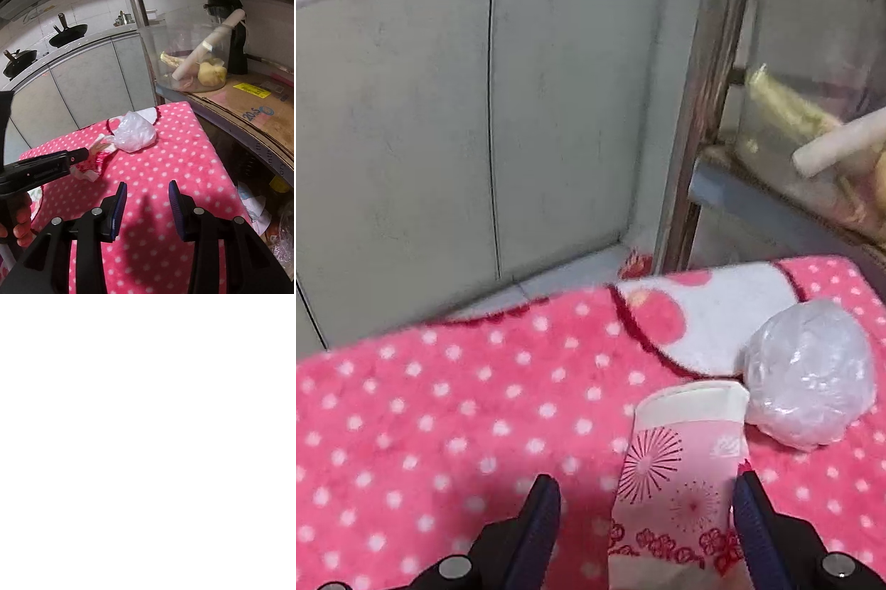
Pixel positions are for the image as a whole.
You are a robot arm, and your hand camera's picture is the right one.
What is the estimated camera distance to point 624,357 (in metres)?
0.201

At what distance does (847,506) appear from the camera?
148 millimetres

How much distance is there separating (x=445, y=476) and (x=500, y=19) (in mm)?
712

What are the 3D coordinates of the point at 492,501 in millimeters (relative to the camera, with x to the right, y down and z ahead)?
(-39, 75, 149)

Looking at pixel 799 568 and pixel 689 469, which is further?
pixel 689 469

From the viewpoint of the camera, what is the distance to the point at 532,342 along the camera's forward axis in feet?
0.656

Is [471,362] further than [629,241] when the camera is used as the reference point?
No

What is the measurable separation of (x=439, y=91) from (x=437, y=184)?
6.61 inches

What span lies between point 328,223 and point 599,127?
0.558m

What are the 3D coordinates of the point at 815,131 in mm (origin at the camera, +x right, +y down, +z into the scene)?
(176, -143, 310)

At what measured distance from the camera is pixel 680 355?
20.4 cm

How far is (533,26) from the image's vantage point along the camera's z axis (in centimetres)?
65.6

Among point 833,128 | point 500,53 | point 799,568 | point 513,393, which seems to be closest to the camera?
point 799,568

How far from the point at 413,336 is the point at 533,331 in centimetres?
5.8

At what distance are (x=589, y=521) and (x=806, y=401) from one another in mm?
94

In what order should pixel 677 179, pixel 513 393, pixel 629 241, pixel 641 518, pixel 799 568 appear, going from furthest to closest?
pixel 629 241 → pixel 677 179 → pixel 513 393 → pixel 641 518 → pixel 799 568

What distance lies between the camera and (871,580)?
0.182 ft

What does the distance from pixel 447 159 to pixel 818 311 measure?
0.695 m

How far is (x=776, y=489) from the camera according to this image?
0.510 ft

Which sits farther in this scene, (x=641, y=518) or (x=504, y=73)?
(x=504, y=73)

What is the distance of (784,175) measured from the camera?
12.35 inches

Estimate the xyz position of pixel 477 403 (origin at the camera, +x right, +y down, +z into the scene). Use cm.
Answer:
(-4.9, 4.5, 17.9)

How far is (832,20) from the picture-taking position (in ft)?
0.876
